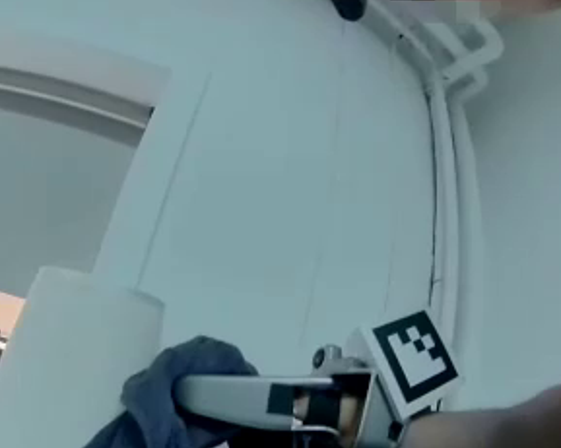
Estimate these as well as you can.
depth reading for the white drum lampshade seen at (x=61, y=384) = 13.5cm
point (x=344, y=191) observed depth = 100.1cm
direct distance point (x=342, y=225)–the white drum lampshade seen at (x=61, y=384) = 88.2cm
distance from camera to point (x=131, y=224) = 58.9cm
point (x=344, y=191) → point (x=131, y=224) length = 67.0cm
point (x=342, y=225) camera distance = 94.6cm
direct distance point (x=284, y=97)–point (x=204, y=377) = 97.8cm
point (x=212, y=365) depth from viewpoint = 17.3cm
